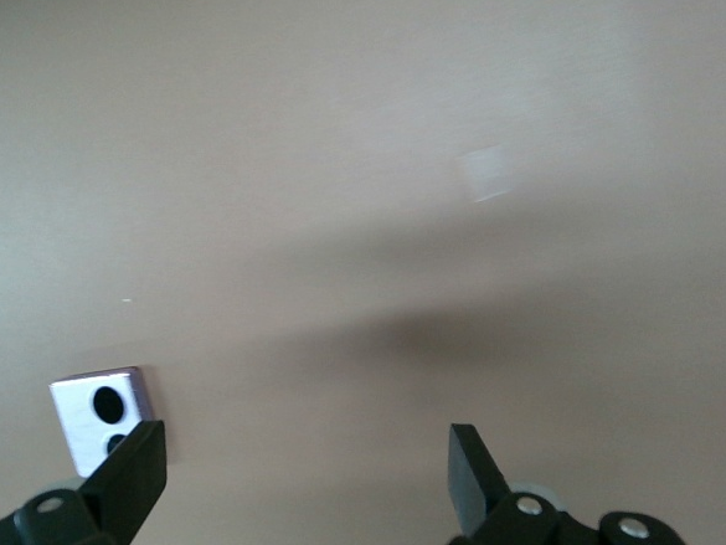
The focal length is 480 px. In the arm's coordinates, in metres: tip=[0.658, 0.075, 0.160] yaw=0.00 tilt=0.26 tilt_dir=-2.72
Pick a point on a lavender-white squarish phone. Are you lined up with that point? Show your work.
Lavender-white squarish phone: pixel (97, 420)
Going straight down, the gripper lands at: (383, 297)
Gap right in the image ≈ -0.225 m
Gap up in the image ≈ -0.106 m
Image right, in the arm's axes = (cos(yaw), sin(yaw)) = (cos(0.00), sin(0.00)) = (1.000, 0.000)
Image up, in the arm's axes = (-sin(yaw), cos(yaw)) = (0.000, 1.000)
Move = gap right × image right + gap up × image up = -0.225 × (1.000, 0.000) + (-0.106) × (0.000, 1.000) = (-0.225, -0.106) m
Target = tip + move = (0.658, 0.075) + (-0.225, -0.106) = (0.433, -0.031) m
Length of the move = √((-0.225)² + (-0.106)²) = 0.249 m
Lined up (within 0.02 m)? 0.249 ≥ 0.02, so no
